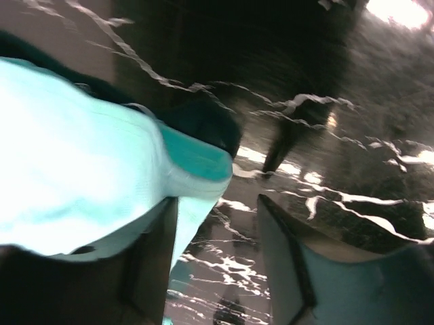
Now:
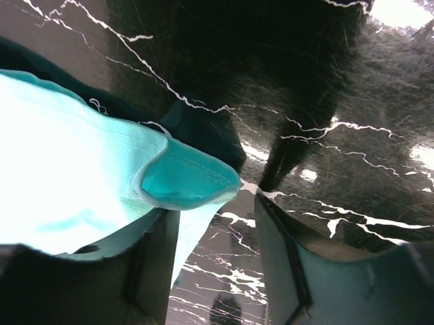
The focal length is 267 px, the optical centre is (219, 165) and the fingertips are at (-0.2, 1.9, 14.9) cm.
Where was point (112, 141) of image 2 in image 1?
[102, 124]
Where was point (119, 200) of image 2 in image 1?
[114, 187]
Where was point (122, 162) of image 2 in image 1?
[113, 148]
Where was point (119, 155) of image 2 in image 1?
[110, 139]
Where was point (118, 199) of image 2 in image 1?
[114, 186]
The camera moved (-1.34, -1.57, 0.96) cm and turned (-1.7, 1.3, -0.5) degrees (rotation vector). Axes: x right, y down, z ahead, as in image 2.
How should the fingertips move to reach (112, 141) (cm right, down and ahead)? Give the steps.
In image 1: (102, 124)
Lens distortion: small
With the camera's turn undone = (102, 124) rotated by (1.7, -1.3, 0.5) degrees = (94, 114)
Shift in y = 114 - 141 = -27 px
Pixels from centre = 114 - 165 = -51 px
Depth = (focal length * move down - pixels from centre * move ahead) / shift = (267 * (-1.57) - (-51) * 0.96) / (-27) = (-419.19 - (-48.96)) / (-27) = -370.23 / (-27) = 13.7 cm
Right of the camera = (x - centre x) * depth / focal length = (112 - 219) * 13.7 / 267 = -5.5 cm
Down from the camera = (y - centre y) * depth / focal length = (141 - 165) * 13.7 / 267 = -1.2 cm
Offset = (right, down, depth) - fingertips = (-5.5, -1.2, 13.7) - (-0.2, 1.9, 14.9) = (-5.3, -3.1, -1.2) cm
Is that point where the fingertips would close? no
